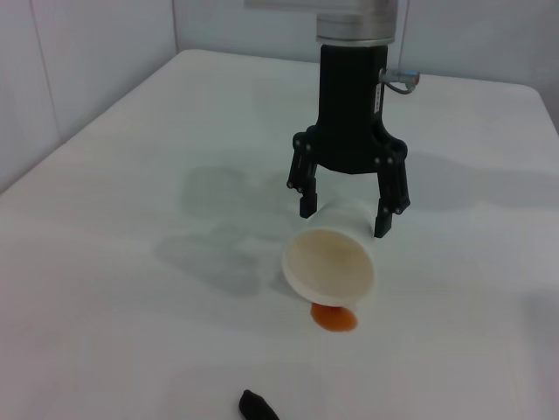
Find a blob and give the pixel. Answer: (334, 318)
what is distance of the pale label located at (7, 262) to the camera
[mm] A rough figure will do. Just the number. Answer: no pale label visible
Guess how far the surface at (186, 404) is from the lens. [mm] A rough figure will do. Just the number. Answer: 346
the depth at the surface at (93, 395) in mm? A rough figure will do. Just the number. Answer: 348
